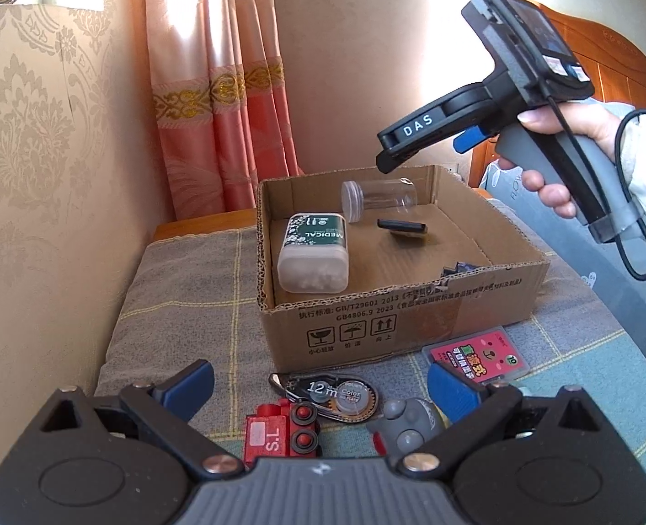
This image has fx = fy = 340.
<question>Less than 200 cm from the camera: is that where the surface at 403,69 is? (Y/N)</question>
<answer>Y</answer>
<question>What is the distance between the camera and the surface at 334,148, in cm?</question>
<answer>113.5 cm</answer>
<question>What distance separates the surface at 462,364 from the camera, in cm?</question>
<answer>25.9 cm</answer>
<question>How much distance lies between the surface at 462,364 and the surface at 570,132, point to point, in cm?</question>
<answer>19.8 cm</answer>
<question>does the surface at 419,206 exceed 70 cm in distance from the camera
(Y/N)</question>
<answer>N</answer>
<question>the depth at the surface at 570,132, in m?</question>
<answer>0.146 m</answer>
